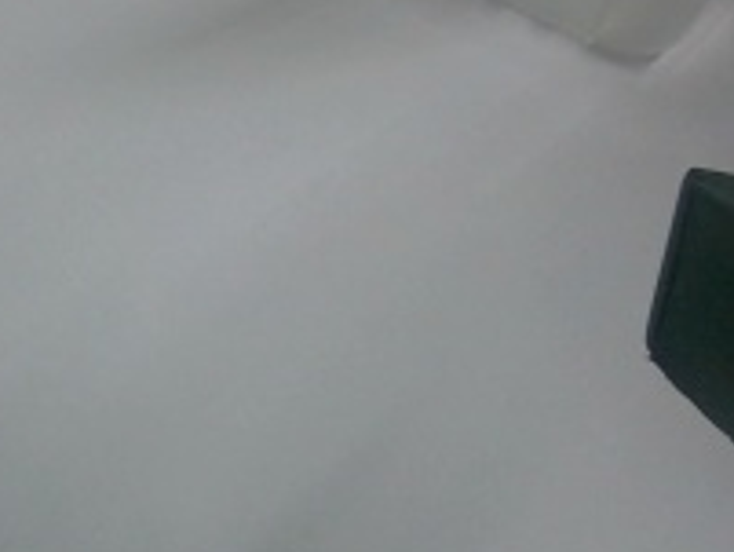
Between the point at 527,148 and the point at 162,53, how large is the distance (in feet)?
0.498

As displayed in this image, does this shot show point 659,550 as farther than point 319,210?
No

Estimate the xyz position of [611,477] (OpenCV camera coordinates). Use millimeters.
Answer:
(64, 54, 234)

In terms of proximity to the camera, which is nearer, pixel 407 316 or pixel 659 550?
pixel 659 550

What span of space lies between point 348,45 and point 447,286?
13.4 centimetres

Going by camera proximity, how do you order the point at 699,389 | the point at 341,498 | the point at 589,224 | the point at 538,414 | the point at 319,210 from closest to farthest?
the point at 699,389
the point at 341,498
the point at 538,414
the point at 319,210
the point at 589,224

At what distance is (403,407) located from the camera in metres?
0.231

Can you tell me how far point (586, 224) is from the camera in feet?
0.990

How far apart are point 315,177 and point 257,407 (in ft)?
0.324

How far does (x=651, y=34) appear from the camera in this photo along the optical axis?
0.367m

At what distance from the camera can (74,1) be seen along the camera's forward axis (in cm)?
32.4

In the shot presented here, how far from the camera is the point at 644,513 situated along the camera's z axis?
9.00 inches

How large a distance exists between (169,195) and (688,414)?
0.568ft

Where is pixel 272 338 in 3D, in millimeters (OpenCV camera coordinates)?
(-29, 18, 235)

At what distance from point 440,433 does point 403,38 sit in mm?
198

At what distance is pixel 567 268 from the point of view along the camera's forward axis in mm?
284

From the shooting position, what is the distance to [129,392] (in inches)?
8.35

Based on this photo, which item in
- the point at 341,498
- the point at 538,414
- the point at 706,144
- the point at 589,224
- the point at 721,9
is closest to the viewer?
the point at 341,498

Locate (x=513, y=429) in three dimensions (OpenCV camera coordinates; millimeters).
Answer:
(39, 42, 236)

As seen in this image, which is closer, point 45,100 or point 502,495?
point 502,495

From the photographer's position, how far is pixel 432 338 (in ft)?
0.822

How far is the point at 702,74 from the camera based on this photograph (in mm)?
389

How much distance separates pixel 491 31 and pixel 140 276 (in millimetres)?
220
